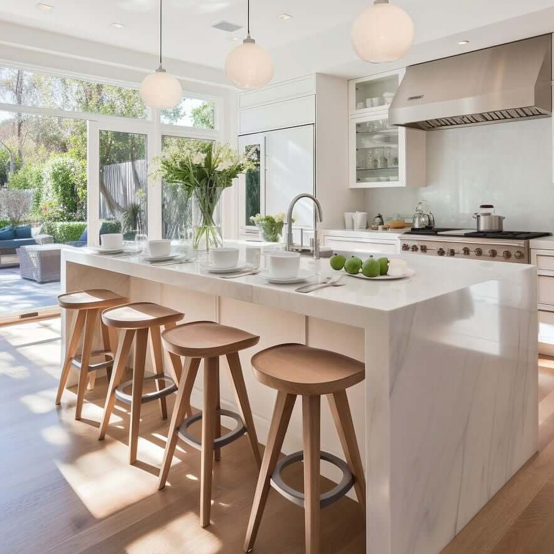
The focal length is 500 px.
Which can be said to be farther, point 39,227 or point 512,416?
point 39,227

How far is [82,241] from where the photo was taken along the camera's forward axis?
5237mm

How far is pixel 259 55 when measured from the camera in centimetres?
253

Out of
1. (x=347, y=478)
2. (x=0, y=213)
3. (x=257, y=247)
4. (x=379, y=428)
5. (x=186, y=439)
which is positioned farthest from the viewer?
(x=0, y=213)

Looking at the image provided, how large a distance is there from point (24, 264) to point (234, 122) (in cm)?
283

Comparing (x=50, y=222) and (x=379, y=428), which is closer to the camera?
(x=379, y=428)

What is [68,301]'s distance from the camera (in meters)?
2.79

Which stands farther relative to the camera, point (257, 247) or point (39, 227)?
point (39, 227)

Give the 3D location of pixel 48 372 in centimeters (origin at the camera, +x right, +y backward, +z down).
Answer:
(-158, -350, 66)

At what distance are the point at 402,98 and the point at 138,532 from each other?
3.92m

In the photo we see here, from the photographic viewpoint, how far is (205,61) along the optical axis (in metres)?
5.37

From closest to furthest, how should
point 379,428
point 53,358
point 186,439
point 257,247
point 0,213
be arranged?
point 379,428 → point 186,439 → point 257,247 → point 53,358 → point 0,213

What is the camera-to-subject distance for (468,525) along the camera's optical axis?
1.84 m

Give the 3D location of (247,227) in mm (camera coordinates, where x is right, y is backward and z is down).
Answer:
(-347, -5827, -584)

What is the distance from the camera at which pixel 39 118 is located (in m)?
4.76

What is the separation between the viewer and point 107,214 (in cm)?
532

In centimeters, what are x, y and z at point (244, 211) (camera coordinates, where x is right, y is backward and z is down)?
(-38, -584, -77)

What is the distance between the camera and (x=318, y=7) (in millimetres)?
3990

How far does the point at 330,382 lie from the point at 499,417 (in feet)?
2.98

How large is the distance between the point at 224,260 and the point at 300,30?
331 cm

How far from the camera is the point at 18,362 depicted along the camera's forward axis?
371 centimetres

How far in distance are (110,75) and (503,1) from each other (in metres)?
3.69

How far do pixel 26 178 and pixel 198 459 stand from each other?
3.57 meters
